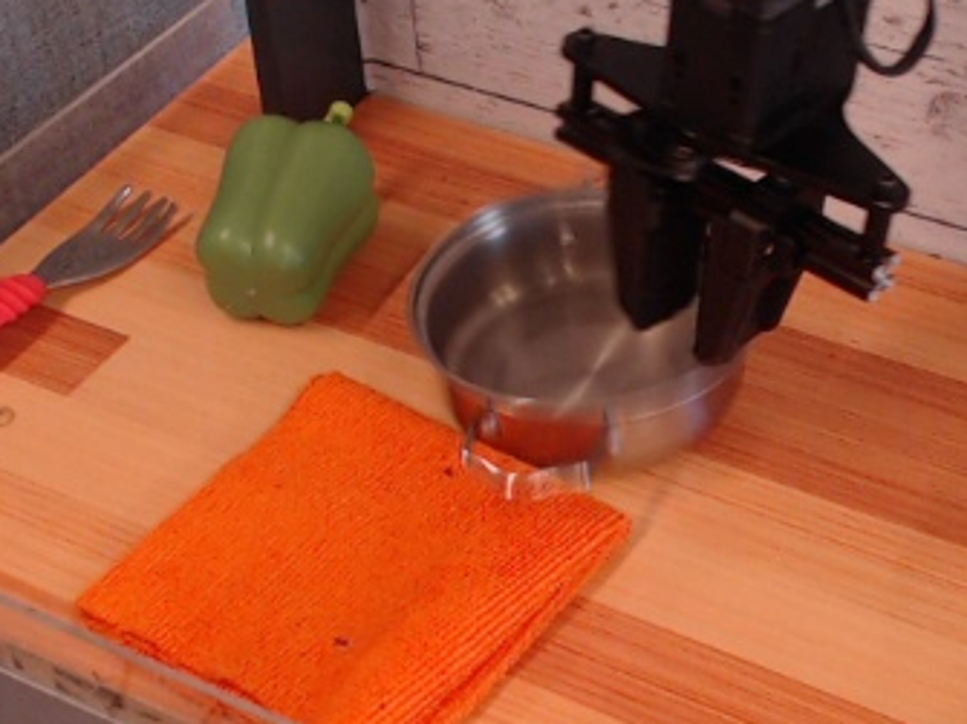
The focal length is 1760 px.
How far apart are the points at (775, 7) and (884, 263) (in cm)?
6.7
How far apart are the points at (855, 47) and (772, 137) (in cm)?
3.5
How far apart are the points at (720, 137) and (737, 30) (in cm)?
2.8
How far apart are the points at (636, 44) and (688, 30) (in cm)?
4.1
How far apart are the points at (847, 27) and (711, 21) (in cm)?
4.0
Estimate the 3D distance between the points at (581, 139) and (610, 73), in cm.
2.8
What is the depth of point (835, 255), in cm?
42.0
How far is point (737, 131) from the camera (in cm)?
41.2
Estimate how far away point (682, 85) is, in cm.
41.7
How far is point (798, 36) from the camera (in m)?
0.41
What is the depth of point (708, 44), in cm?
40.5
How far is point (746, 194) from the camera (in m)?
0.43
